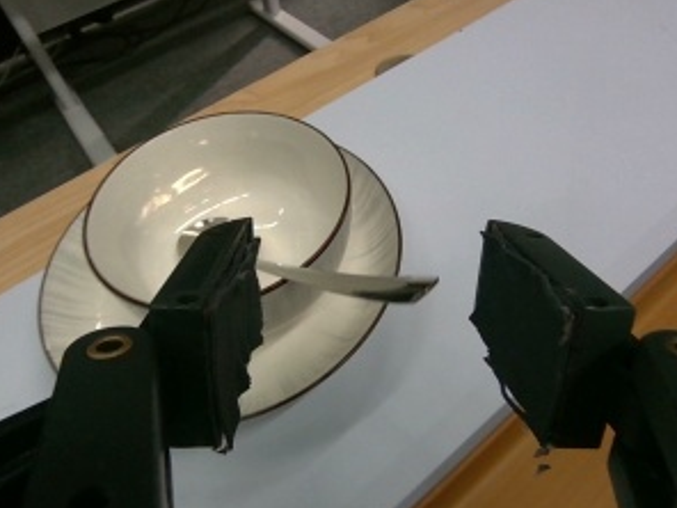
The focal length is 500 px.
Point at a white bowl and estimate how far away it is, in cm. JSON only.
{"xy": [236, 165], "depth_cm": 25.1}
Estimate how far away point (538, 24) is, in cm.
39.0
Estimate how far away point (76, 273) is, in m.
0.25
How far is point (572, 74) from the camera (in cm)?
34.5
